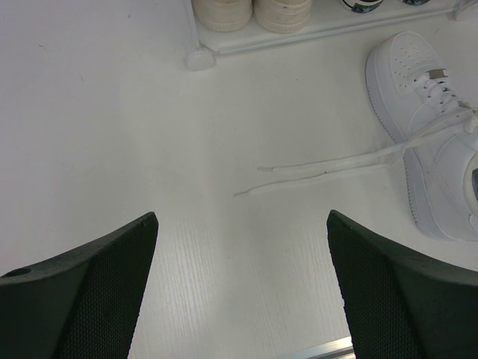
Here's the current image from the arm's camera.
<question>Is the gap between the fingertips and the shoe at (414, 99) smaller than 50 centimetres?</question>
<answer>yes</answer>
